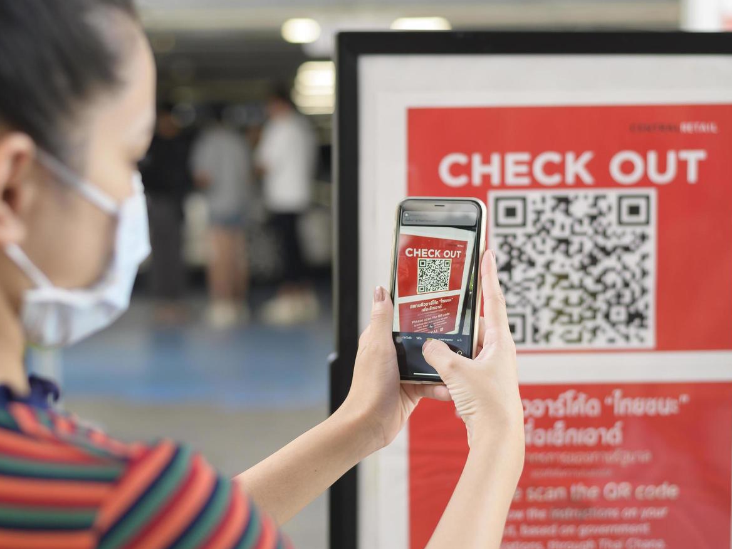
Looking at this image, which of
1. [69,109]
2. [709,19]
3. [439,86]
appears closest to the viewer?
[69,109]

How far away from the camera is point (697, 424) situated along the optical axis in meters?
1.20

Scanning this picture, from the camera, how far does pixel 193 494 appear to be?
614 mm

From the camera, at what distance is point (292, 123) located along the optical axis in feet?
23.9

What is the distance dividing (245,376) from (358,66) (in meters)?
4.60

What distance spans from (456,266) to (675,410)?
1.33ft

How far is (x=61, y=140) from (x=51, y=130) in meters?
0.01

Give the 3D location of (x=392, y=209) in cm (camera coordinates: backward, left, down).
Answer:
(-116, -3, -9)

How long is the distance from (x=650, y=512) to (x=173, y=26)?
751 centimetres

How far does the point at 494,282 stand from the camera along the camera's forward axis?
0.96 meters

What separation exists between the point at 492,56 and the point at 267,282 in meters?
8.89

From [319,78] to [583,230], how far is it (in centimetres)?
1084

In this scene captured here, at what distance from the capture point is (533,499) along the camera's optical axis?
1200 millimetres

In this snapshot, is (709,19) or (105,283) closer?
(105,283)

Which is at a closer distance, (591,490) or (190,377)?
(591,490)

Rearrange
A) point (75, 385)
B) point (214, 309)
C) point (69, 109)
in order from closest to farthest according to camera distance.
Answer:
point (69, 109) → point (75, 385) → point (214, 309)

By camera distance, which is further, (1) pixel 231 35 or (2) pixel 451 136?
(1) pixel 231 35

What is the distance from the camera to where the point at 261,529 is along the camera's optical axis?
2.11 ft

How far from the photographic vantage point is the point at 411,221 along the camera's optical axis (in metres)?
1.06

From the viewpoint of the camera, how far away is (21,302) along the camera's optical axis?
27.0 inches

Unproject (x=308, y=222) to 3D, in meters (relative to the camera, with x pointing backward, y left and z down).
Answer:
(-9.65, 0.64, -0.58)

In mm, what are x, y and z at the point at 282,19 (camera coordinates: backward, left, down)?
(-7657, 730, -2223)

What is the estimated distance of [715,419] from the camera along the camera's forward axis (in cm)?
120
